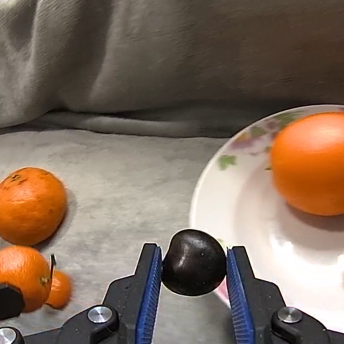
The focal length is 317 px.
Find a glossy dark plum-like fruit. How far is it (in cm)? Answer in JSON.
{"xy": [193, 269], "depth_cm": 11.7}
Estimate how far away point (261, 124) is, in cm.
23.8
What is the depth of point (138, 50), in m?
0.244
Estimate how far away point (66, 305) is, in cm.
20.9
